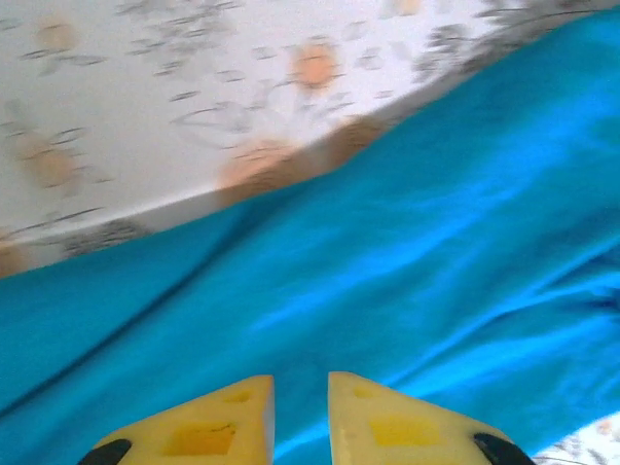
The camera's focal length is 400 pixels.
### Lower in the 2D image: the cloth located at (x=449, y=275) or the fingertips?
In the 2D image, the fingertips appear lower than the cloth located at (x=449, y=275).

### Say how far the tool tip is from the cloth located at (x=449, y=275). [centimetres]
Looks like 10.1 cm.

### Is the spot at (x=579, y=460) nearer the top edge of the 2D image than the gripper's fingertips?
No.

